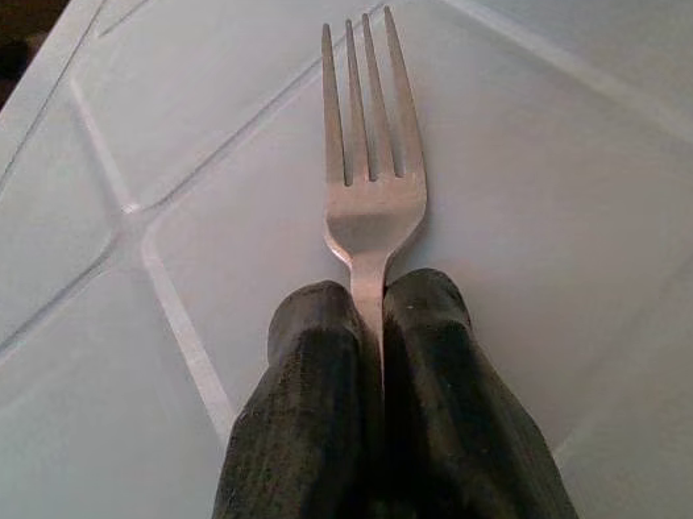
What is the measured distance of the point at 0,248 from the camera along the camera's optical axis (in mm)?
154

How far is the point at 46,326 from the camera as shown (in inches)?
5.19

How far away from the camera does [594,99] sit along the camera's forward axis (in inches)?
4.71

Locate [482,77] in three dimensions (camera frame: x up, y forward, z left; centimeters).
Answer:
(4.4, 12.9, -3.3)

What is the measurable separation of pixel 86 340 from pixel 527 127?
11.6 centimetres

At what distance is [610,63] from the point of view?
12.2 cm

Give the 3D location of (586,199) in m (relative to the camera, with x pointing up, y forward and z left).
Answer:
(0.012, 0.109, -0.048)

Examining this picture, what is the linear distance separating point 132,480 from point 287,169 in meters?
0.078

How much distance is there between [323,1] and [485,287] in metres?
0.107

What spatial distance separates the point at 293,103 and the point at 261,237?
43 millimetres

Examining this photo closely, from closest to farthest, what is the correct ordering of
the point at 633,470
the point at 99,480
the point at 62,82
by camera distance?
1. the point at 633,470
2. the point at 99,480
3. the point at 62,82

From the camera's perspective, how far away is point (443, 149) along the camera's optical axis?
121 mm

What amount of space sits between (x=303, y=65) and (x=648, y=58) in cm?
8.5

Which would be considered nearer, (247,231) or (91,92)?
(247,231)

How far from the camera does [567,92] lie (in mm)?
122

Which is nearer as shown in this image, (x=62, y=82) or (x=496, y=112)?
(x=496, y=112)

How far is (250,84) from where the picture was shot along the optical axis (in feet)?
0.506

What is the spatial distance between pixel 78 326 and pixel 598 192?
0.124 meters

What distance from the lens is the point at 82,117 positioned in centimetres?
17.9

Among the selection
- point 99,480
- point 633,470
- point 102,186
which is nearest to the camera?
point 633,470

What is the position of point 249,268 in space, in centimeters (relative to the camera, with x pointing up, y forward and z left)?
(-0.2, 12.0, 2.2)

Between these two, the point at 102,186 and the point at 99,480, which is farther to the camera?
the point at 102,186

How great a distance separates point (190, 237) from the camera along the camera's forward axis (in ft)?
0.429
